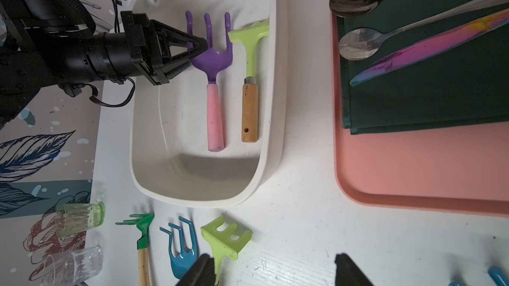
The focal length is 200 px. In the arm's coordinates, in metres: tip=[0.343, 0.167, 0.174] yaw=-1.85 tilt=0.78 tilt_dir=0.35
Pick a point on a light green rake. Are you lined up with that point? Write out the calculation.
Light green rake: pixel (250, 65)
Going straight down, the gripper lands at: (342, 214)
Offset right in the picture ≈ -0.120 m
Offset up in the picture ≈ 0.194 m
Picture right, in the arm's axes = (cos(yaw), sin(yaw)) = (cos(-1.85), sin(-1.85)) = (-0.276, -0.961)
Picture up, in the arm's axes = (-sin(yaw), cos(yaw)) = (0.961, -0.276)
Move = offset right × picture right + offset up × picture up = -0.120 × (-0.276, -0.961) + 0.194 × (0.961, -0.276) = (0.220, 0.062) m
Target = tip + move = (0.343, 0.167) + (0.220, 0.062) = (0.563, 0.229) m
Length of the move = √(0.220² + 0.062²) = 0.229 m
Lined up (within 0.02 m)? 0.229 ≥ 0.02, so no
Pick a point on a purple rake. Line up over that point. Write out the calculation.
Purple rake: pixel (214, 111)
Going straight down, the gripper lands at: (342, 214)
Offset right in the picture ≈ -0.190 m
Offset up in the picture ≈ 0.139 m
Picture right, in the arm's axes = (cos(yaw), sin(yaw)) = (cos(-1.85), sin(-1.85)) = (-0.276, -0.961)
Picture up, in the arm's axes = (-sin(yaw), cos(yaw)) = (0.961, -0.276)
Move = offset right × picture right + offset up × picture up = -0.190 × (-0.276, -0.961) + 0.139 × (0.961, -0.276) = (0.186, 0.144) m
Target = tip + move = (0.343, 0.167) + (0.186, 0.144) = (0.529, 0.311) m
Length of the move = √(0.186² + 0.144²) = 0.235 m
Lined up before moving (within 0.02 m)? 0.235 ≥ 0.02, so no
